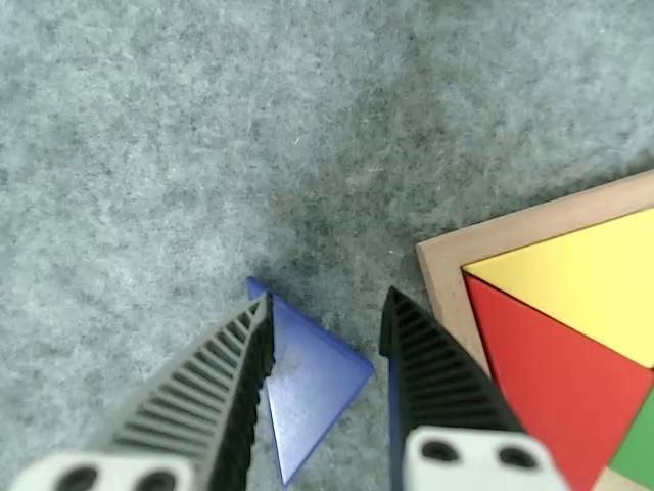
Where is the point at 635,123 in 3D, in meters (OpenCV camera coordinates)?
(0.097, -0.036, 0.142)

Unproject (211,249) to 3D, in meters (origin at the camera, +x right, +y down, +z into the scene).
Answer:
(-0.034, 0.002, 0.150)

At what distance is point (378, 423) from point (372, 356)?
24 millimetres

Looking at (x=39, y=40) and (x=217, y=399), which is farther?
(x=39, y=40)

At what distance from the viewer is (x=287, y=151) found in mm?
144

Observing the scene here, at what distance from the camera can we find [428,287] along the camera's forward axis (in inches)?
5.76

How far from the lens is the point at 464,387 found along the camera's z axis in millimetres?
91

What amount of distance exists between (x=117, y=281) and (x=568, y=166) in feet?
0.49

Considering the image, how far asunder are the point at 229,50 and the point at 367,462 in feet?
0.47

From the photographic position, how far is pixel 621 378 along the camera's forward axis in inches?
5.47

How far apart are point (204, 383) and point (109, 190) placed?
3.41 inches

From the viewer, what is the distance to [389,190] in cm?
14.9

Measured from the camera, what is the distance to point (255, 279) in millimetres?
147

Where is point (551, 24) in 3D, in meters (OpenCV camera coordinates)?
(0.071, -0.066, 0.141)

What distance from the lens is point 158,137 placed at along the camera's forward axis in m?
0.15

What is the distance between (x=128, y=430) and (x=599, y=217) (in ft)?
0.45

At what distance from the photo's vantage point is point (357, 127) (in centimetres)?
14.6

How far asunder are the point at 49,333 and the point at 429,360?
12.7 cm

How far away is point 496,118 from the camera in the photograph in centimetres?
14.4

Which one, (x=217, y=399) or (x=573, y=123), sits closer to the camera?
(x=217, y=399)
